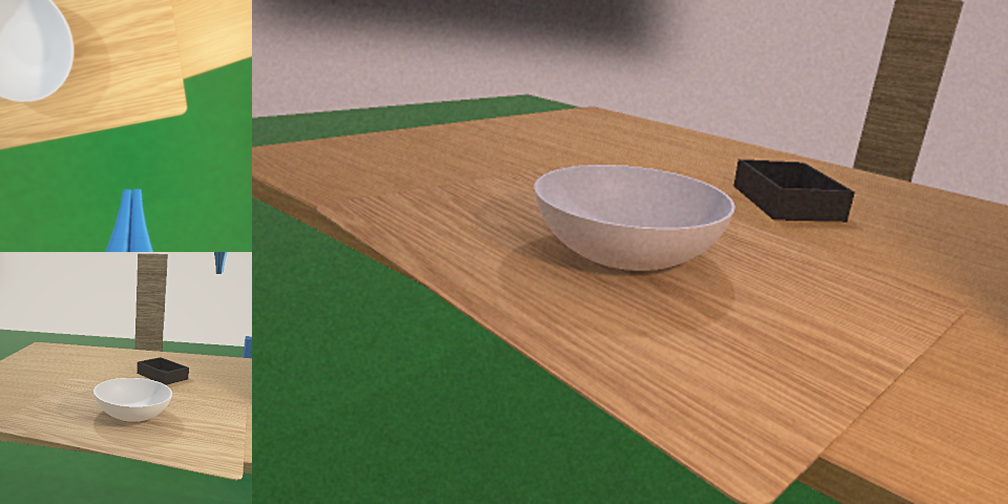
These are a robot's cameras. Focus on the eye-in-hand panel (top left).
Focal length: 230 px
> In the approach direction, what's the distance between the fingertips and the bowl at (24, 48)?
The bowl at (24, 48) lies ahead of the gripper tips, along the gripper axis, by 361 mm.
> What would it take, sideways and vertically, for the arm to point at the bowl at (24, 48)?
To center the bowl at (24, 48) on the tool axis, the gripper moves 217 mm to the left and 11 mm up.
